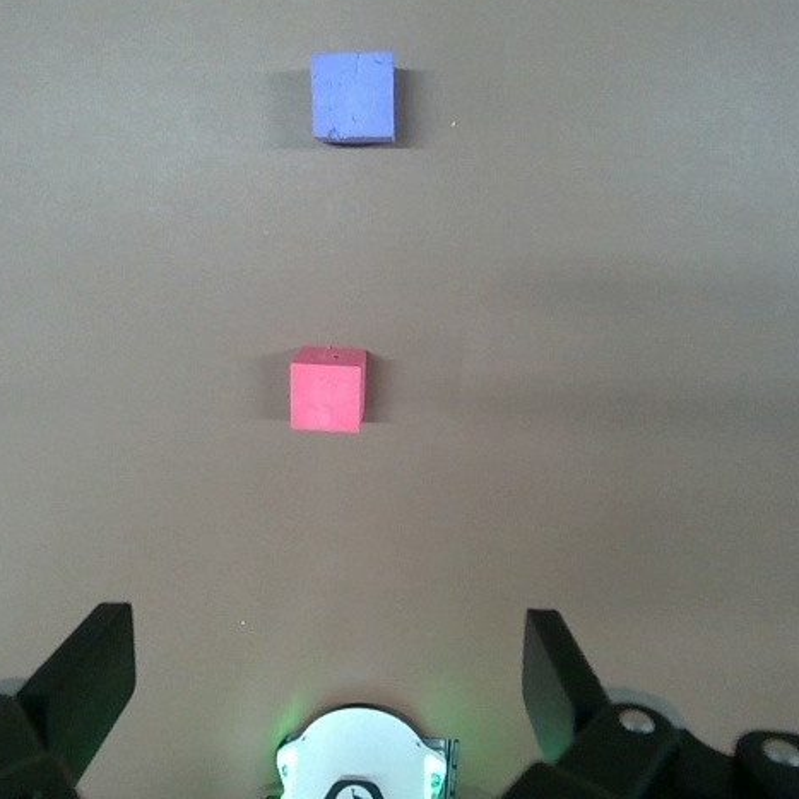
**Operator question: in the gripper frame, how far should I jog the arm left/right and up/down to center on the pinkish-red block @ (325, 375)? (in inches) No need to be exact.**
left: 1, then up: 2

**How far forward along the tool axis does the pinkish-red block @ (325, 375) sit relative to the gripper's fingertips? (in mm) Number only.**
397

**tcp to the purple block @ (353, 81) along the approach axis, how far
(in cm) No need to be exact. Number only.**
35

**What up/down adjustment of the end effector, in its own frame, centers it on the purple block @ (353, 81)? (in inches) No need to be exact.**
up: 10

